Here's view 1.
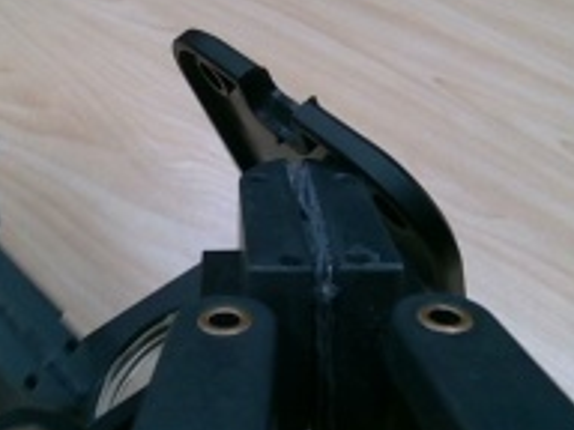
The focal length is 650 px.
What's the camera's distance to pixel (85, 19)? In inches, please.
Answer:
17
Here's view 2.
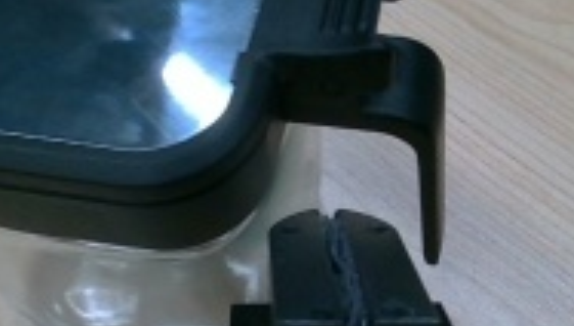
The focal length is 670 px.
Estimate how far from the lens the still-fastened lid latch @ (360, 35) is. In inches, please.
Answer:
4
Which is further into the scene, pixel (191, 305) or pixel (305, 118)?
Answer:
pixel (191, 305)
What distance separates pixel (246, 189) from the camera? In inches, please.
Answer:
4
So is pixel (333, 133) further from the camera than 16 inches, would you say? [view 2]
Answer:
No
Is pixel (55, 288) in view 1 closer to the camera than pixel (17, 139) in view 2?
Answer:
No
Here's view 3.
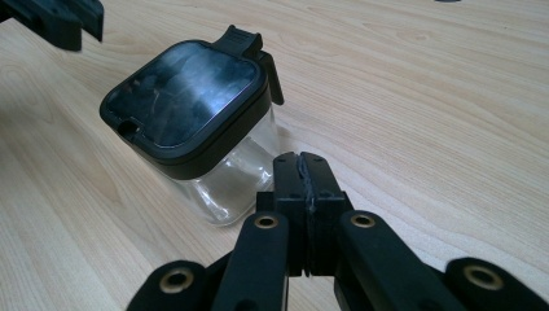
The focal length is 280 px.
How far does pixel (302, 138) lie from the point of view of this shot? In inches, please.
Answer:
9
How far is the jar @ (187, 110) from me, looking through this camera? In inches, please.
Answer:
5
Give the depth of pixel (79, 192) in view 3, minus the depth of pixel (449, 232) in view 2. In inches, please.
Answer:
2
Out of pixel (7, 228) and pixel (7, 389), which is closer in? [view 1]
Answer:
pixel (7, 389)
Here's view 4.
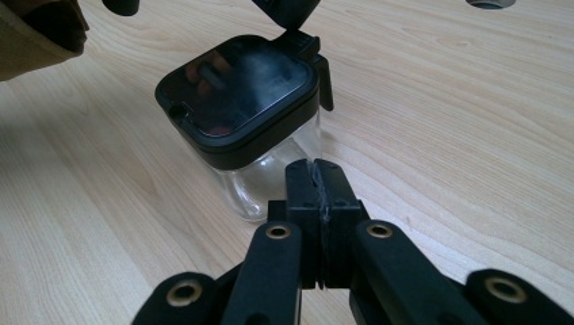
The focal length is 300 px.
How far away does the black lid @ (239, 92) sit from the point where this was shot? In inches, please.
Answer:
6
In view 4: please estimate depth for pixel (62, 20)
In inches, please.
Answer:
8
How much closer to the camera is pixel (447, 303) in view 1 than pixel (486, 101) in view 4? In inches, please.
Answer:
7
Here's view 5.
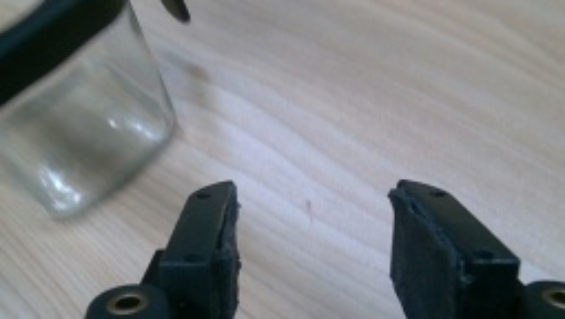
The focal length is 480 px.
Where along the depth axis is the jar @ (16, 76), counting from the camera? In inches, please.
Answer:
5
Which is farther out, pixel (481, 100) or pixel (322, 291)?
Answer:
pixel (481, 100)
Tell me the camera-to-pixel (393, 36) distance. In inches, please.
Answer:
9
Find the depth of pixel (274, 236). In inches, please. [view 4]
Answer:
3
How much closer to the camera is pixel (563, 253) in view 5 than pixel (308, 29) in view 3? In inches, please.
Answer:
6
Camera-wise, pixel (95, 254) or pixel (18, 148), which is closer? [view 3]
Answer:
pixel (95, 254)
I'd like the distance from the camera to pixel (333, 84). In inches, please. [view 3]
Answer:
10
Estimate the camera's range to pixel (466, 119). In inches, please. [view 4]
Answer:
9
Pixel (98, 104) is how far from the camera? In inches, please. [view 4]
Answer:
12
